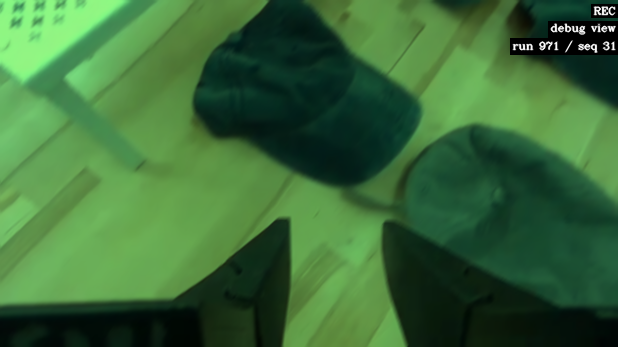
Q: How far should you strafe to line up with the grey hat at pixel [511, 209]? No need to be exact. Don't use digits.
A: Right by one hundred eighty-four millimetres.
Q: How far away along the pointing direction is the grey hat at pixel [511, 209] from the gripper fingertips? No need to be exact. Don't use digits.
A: Two hundred millimetres.
